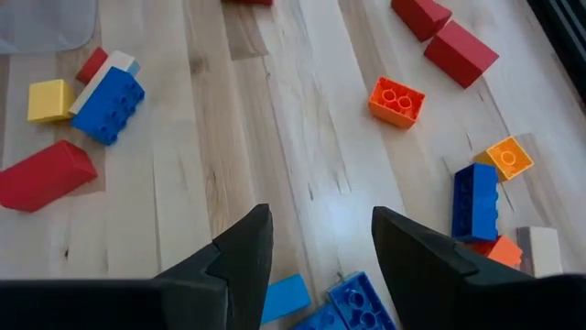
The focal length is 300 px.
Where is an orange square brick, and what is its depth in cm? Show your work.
Location: (395, 101)
Opposite edges: (371, 94), (418, 114)
Size in pixels = √((418 − 371)² + (114 − 94)²) = 51 px
Actual size ≈ 4.8 cm
Depth = focal length × actual size / size in pixels = 300 × 4.8 / 51 = 28.2 cm
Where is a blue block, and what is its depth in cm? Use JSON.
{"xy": [476, 202], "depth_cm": 24.6}
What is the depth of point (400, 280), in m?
0.083
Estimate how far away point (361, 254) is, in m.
0.260
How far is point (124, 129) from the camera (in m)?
0.286
